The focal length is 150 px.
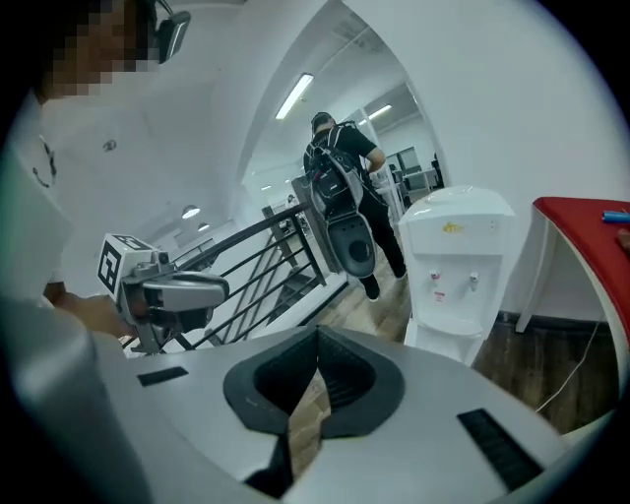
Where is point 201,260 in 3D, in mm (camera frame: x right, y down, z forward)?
(-880, 35, 965)

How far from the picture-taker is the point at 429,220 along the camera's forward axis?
0.32 m

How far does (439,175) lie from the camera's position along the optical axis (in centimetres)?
271.2

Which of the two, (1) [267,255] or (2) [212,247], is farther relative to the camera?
(1) [267,255]

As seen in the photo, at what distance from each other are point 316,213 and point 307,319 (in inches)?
42.44

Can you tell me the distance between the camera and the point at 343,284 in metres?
1.63

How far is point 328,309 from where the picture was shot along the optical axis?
1447 millimetres

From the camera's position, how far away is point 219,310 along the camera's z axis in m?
2.21

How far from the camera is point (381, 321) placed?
105.5cm

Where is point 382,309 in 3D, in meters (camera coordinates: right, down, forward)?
(0.543, 0.452, 1.157)

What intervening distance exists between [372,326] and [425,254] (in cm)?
87.9

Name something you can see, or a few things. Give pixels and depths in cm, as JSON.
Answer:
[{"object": "dispenser", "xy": [456, 268], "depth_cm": 32.6}]

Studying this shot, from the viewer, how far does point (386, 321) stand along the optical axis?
1.03 m

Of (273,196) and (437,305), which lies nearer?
(437,305)

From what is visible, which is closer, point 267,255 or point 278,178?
point 267,255

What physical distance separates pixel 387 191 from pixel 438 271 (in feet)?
8.99

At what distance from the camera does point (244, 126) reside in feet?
4.56

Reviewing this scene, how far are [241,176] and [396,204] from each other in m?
3.16
